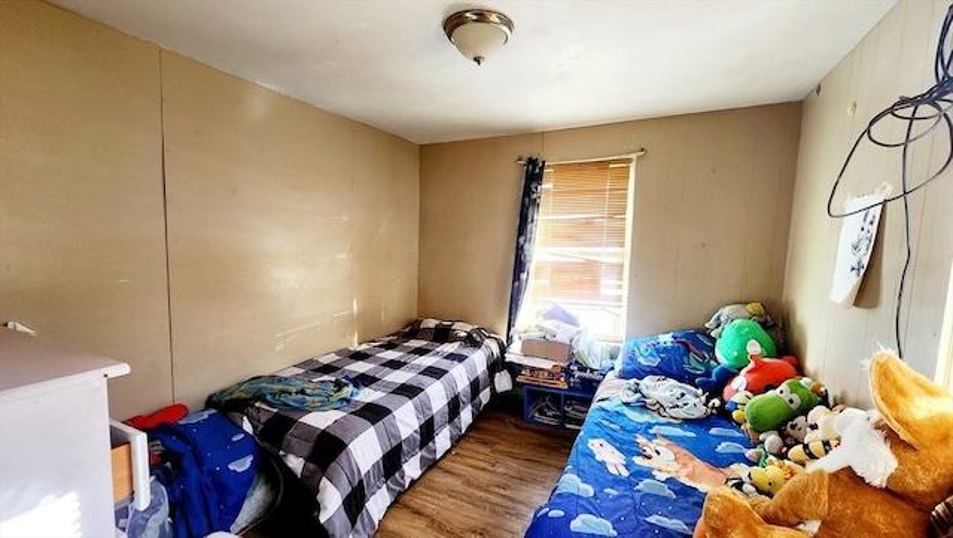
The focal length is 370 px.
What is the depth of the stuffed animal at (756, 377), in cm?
185.0
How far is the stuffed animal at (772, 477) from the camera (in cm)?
128.6
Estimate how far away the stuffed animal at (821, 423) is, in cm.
138.3
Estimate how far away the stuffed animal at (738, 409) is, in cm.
181.5
